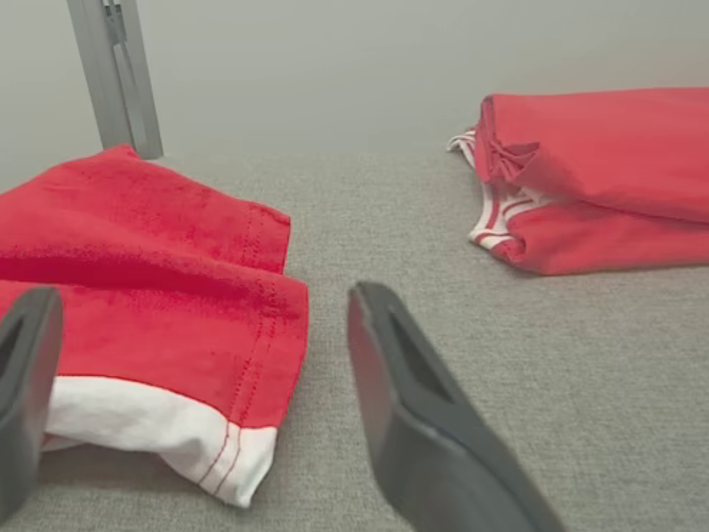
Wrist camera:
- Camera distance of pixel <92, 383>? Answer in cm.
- It's about 20.6 cm away.
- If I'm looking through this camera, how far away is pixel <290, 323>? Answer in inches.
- 10.0 in, roughly.
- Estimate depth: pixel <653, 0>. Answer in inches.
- Roughly 28.8 in from the viewpoint.
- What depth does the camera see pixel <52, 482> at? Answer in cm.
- The camera is 22.2 cm from pixel <52, 482>.
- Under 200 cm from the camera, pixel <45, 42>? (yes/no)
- yes
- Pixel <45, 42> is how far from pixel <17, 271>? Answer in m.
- Just about 0.574 m.
